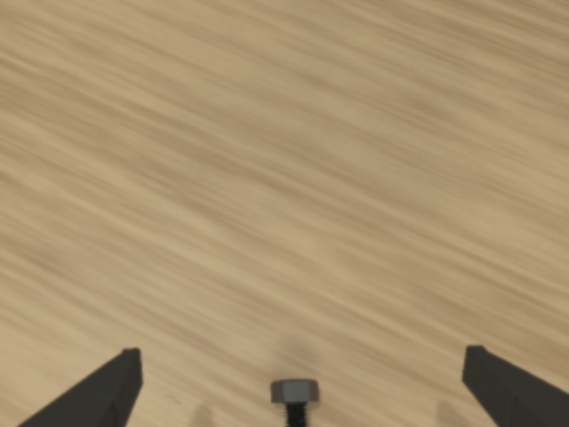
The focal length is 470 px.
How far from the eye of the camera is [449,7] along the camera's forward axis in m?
0.31

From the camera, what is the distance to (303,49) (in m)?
0.29

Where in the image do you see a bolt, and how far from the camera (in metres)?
[297,421], 0.194 metres

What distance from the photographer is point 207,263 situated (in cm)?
23.4

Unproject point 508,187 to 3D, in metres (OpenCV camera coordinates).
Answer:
(0.119, -0.012, 0.262)

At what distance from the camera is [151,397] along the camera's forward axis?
0.21m

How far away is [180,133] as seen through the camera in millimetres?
264

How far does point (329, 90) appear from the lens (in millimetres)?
280

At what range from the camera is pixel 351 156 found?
264 millimetres

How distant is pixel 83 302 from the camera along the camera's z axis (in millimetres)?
222
